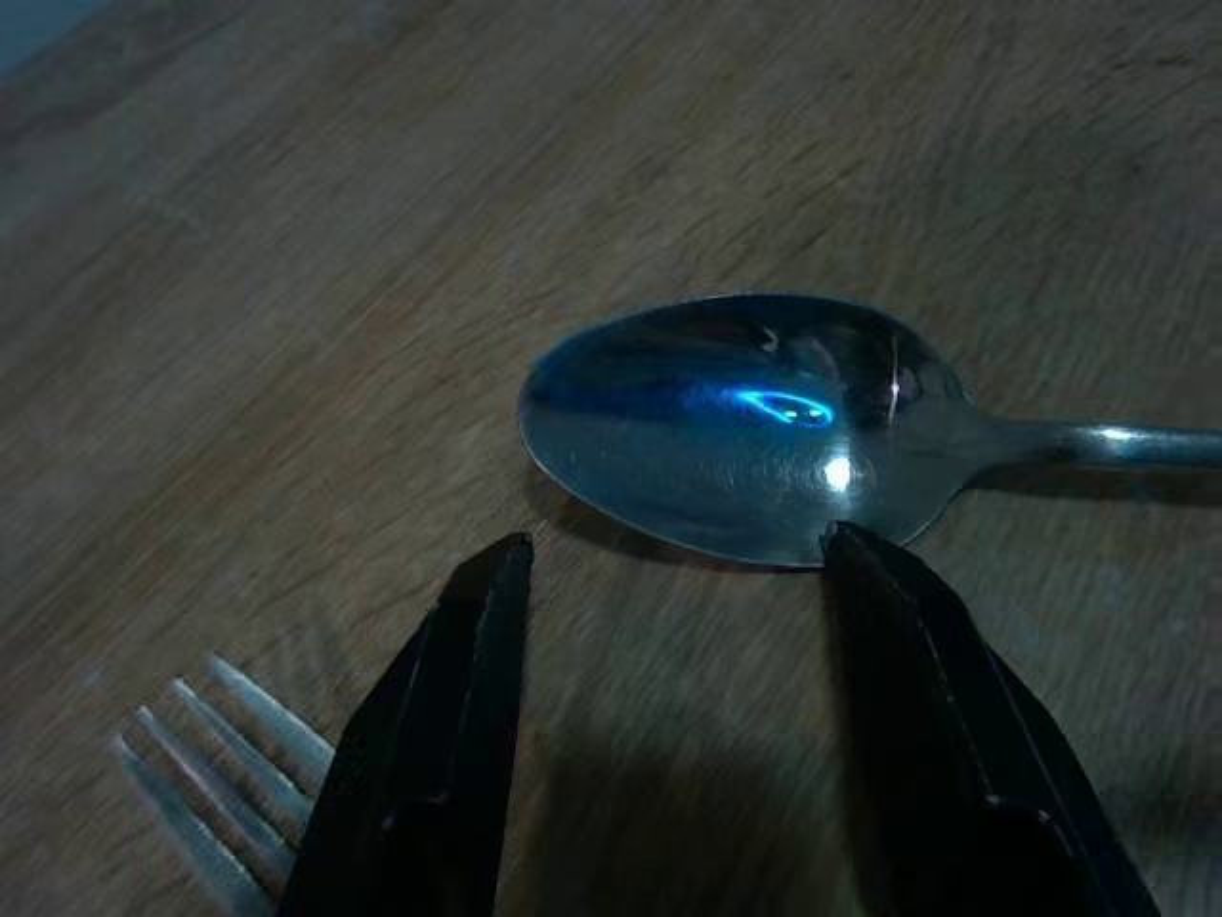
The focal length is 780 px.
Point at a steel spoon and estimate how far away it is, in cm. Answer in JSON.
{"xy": [745, 428], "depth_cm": 10.8}
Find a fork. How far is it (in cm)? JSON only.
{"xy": [209, 767], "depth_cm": 11.8}
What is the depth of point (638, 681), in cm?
11.2
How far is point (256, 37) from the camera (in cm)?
26.2
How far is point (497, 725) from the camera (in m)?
0.089
